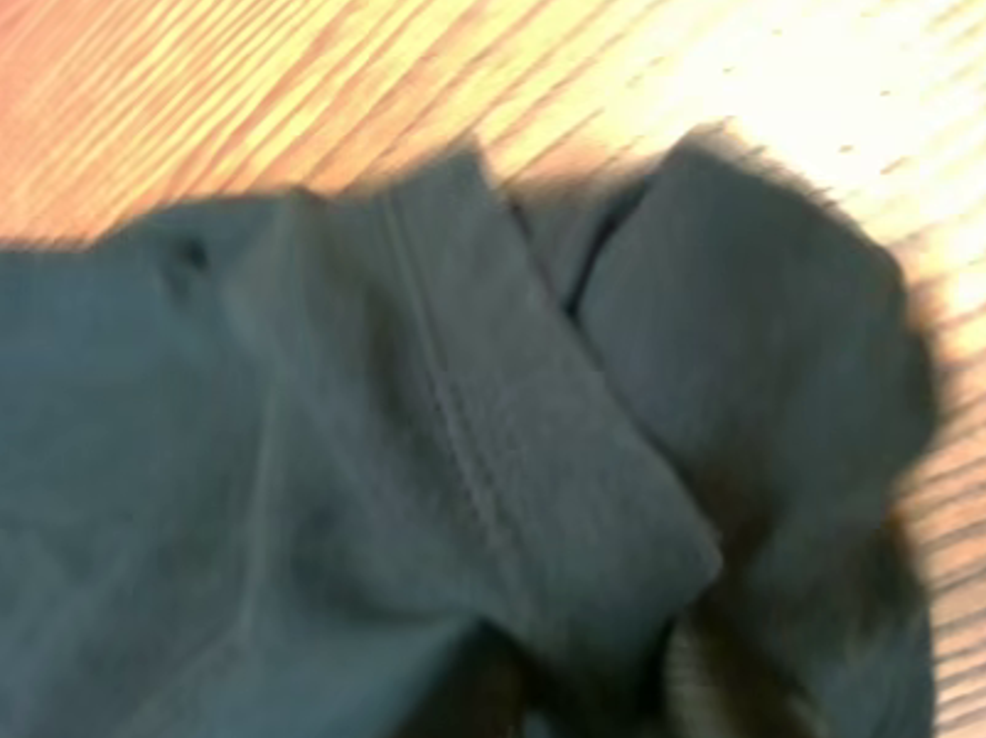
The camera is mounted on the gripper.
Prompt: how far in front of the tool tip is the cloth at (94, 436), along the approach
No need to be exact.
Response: about 14 centimetres

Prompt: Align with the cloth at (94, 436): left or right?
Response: left

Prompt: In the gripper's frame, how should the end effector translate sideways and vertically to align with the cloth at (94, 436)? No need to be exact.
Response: left 16 centimetres; down 6 centimetres

